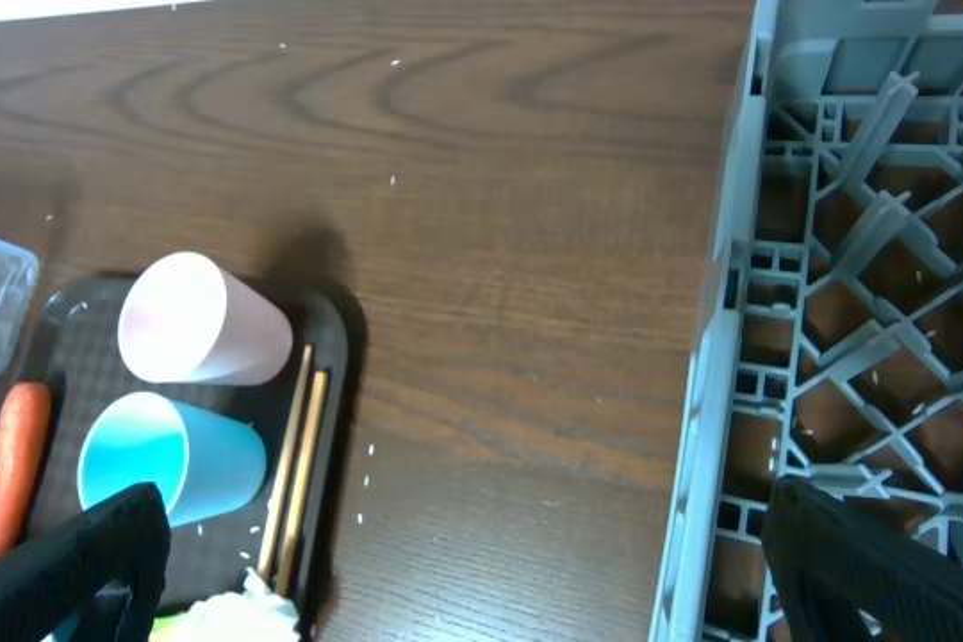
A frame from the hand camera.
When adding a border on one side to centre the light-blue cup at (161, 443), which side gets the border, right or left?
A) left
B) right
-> A)
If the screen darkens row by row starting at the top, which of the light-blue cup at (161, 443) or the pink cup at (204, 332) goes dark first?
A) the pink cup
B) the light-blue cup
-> A)
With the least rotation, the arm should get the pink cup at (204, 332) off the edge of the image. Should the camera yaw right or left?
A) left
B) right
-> B)
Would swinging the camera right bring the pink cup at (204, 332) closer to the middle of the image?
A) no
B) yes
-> A)
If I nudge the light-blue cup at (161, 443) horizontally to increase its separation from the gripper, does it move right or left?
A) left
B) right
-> A)
